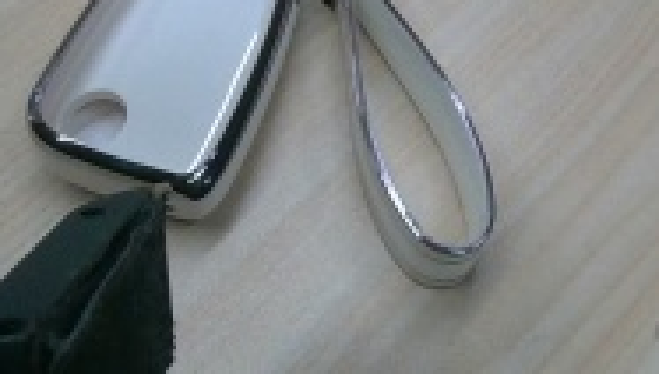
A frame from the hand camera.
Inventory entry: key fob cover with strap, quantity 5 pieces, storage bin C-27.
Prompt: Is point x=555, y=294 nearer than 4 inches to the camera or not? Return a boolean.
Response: False

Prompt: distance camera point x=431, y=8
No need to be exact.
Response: 7 inches

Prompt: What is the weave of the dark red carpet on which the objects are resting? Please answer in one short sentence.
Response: The objects are not on a dark red carpet; they rest on a pale surface with a wood-grain appearance.

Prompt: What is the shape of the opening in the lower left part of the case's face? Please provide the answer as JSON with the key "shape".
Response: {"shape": "round"}

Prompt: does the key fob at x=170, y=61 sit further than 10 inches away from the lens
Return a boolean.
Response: False

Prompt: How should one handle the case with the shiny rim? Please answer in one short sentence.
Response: It should be held gently by its sides so that the glossy finish is not scratched.

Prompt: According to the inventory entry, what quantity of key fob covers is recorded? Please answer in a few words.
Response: 5 pieces

